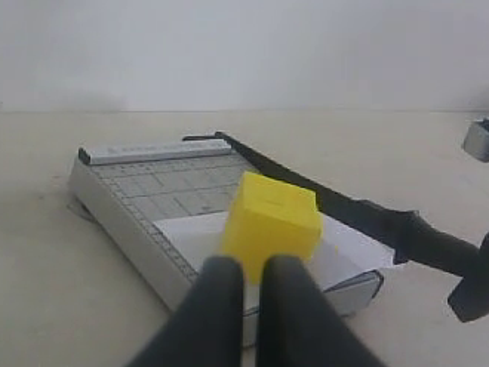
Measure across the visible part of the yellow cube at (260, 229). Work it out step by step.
True size ~ 6.8 cm
Endpoints: (227, 219), (314, 247)
Size in pixels = sqrt((314 - 227)**2 + (247 - 219)**2) = 91 px
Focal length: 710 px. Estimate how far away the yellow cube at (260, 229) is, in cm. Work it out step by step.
Depth = focal length * true size / size in pixels = 710 * 6.8 / 91 = 53.1 cm
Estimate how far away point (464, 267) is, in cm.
56.8
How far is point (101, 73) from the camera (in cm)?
76.6
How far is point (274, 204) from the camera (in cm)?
53.1
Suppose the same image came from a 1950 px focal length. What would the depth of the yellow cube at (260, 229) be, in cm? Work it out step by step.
Depth = focal length * true size / size in pixels = 1950 * 6.8 / 91 = 145.7 cm
